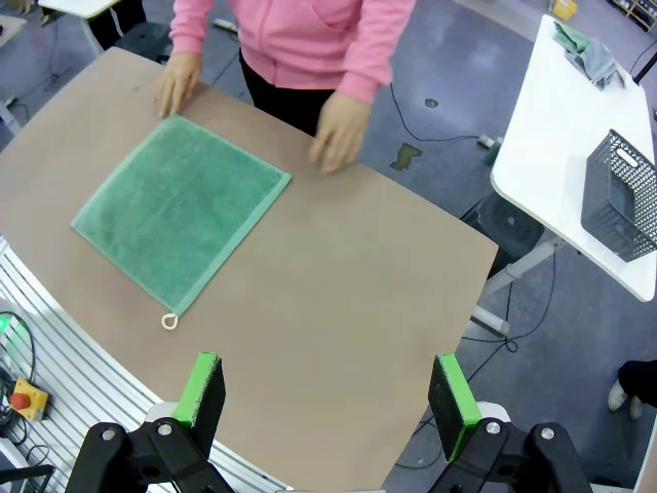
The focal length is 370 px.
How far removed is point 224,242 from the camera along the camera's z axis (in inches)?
26.31

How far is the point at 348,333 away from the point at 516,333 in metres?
1.30

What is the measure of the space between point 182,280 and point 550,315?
1.72m

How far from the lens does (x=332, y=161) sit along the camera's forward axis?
694 mm

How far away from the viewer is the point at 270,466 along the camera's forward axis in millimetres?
534

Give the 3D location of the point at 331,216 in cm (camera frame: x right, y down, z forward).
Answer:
(0.1, -7.3, 71.2)

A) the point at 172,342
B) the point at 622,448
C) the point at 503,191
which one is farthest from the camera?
the point at 622,448

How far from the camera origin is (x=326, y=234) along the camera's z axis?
0.70m

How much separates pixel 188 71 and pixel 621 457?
8.385 feet

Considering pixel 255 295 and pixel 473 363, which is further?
pixel 473 363

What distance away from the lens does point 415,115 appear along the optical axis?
6.614ft

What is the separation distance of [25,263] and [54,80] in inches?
89.30

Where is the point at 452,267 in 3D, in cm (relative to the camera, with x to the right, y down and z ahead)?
(23.7, 2.6, 69.9)

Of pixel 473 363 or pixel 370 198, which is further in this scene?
pixel 473 363

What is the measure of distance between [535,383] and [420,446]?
2.066 ft

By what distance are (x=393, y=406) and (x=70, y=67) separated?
9.608 ft

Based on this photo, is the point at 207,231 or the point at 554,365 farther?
the point at 554,365

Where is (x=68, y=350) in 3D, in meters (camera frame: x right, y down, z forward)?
(-0.598, 0.220, 0.678)

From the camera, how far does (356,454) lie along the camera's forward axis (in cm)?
55.6

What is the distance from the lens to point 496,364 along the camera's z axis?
152.1cm

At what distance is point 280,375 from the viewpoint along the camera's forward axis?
594 mm

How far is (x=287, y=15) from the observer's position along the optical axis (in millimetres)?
658

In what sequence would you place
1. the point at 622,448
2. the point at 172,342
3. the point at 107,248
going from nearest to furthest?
the point at 172,342 < the point at 107,248 < the point at 622,448
